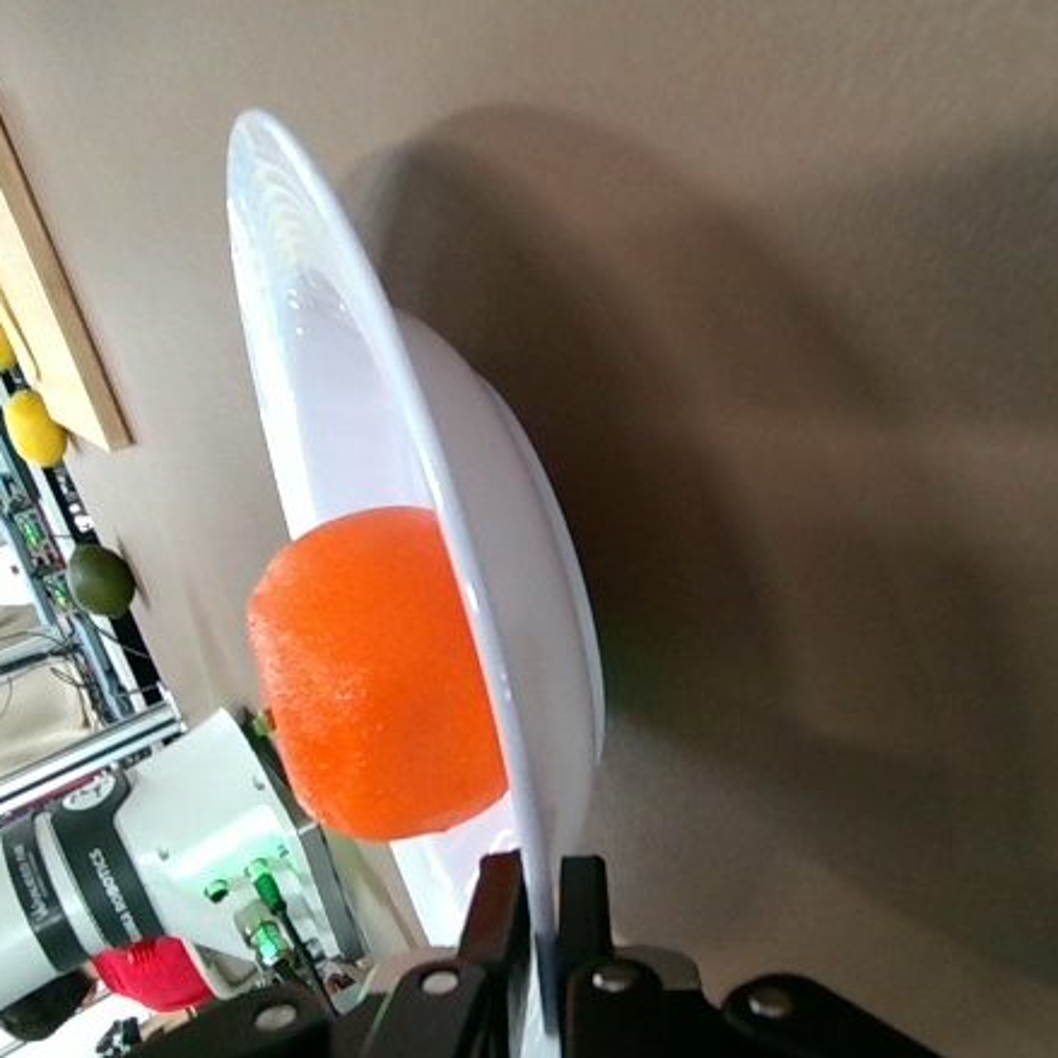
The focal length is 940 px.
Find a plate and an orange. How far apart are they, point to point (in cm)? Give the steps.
Plate: pixel (377, 415), depth ≈ 23.2 cm
Orange: pixel (355, 618), depth ≈ 17.7 cm
Offset in the image plane ≈ 4.8 cm
Depth offset = 23.2 − 17.7 = 5.5 cm
Total distance = √(offset in the image plane² + depth offset²) = √(4.8² + 5.5²) = 7.3 cm
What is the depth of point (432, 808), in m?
0.183
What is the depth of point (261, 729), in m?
0.720
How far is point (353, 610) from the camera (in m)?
0.178
